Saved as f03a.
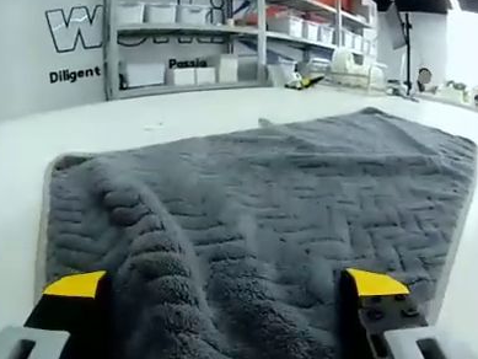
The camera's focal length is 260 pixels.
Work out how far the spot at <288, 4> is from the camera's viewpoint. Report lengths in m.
About 2.98 meters.
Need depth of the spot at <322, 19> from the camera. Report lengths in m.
About 3.64 meters.
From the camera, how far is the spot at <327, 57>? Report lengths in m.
About 3.89 meters.
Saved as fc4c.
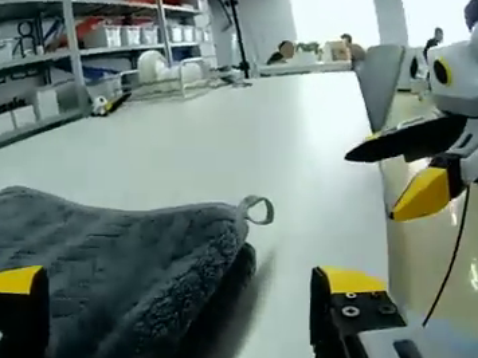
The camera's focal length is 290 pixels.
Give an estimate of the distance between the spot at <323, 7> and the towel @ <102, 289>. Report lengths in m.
About 6.52 meters.
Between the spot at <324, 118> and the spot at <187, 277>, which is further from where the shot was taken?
The spot at <324, 118>.
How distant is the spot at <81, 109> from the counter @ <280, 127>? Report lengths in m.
About 2.29 meters.
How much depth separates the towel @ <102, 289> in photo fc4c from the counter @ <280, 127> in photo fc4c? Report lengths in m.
About 0.43 meters.
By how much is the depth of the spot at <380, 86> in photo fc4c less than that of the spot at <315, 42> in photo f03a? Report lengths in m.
2.20 meters.
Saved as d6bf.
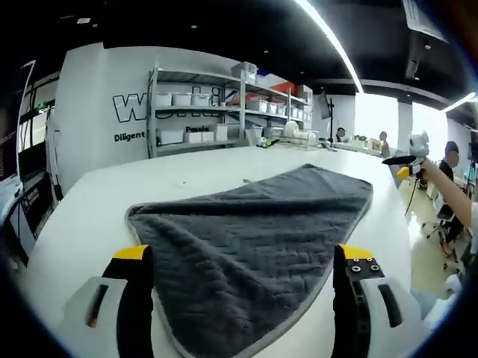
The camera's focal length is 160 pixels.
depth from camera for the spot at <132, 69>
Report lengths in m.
About 1.62 meters.
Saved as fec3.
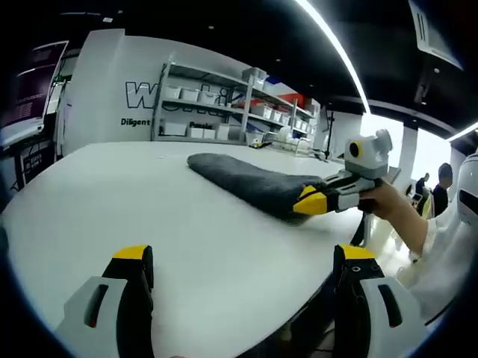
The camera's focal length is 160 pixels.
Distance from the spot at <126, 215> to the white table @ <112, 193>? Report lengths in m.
About 0.08 meters.
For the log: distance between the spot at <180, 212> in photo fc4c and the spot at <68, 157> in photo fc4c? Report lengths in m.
About 0.50 meters.
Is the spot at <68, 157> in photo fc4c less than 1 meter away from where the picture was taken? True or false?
True.
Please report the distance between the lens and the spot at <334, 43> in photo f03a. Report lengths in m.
About 3.29 meters.
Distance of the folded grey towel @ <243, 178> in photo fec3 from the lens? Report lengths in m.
About 0.30 meters.
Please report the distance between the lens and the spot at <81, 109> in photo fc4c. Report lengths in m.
About 2.22 meters.
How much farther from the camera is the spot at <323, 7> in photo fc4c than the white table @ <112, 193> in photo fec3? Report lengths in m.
4.94 meters.
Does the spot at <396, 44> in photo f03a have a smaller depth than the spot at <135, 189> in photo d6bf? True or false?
False.
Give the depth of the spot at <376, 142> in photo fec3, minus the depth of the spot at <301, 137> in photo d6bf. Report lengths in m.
-1.09 meters.
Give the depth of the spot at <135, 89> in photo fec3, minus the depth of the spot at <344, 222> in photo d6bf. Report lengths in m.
1.60 meters.
